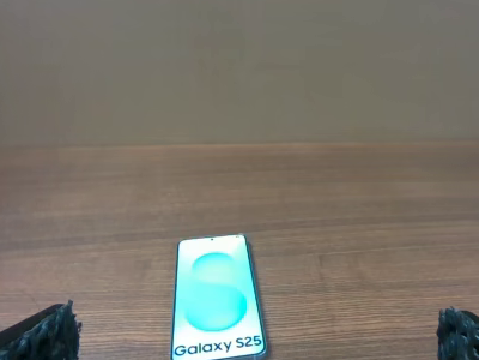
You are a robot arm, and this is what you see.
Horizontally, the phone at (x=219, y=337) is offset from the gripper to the left.
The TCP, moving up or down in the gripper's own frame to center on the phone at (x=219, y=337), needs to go 15.3 centimetres down.
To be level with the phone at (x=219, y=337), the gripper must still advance 13.9 centimetres.
